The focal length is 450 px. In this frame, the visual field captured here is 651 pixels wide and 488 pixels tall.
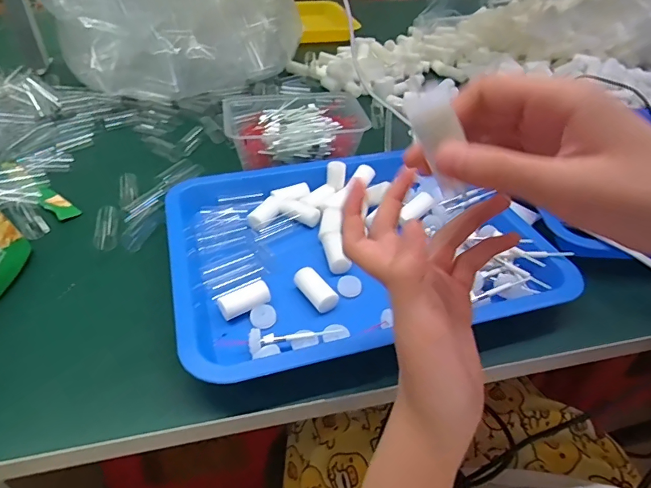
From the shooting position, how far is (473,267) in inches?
11.10

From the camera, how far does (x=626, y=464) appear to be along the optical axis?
1.759 feet

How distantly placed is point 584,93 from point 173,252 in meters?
0.315

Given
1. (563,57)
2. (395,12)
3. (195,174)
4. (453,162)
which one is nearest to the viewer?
(453,162)

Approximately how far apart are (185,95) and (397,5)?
3.534 ft

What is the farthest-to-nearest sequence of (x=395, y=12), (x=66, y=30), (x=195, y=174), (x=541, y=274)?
(x=395, y=12) → (x=66, y=30) → (x=195, y=174) → (x=541, y=274)

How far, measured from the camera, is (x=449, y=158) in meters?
0.200

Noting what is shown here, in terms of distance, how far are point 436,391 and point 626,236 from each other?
0.104 m

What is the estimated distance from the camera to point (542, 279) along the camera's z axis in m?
0.393

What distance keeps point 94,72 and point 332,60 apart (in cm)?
39.3

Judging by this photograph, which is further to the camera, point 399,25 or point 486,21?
point 399,25

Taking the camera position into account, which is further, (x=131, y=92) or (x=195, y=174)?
(x=131, y=92)

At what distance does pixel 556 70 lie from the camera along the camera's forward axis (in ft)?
2.599

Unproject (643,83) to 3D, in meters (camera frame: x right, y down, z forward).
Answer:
(0.541, -0.274, 0.785)

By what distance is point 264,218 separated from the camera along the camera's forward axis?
45.3 cm

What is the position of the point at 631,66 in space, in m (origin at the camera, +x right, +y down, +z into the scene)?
(0.543, -0.316, 0.817)

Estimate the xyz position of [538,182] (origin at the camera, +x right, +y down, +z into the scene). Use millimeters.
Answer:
(87, -25, 188)

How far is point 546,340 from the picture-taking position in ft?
1.564

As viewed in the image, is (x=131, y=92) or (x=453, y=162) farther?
(x=131, y=92)

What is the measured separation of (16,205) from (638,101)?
2.772ft

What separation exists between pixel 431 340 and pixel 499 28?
810 millimetres

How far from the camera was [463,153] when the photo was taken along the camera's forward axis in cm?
19.8

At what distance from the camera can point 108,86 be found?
0.601 meters
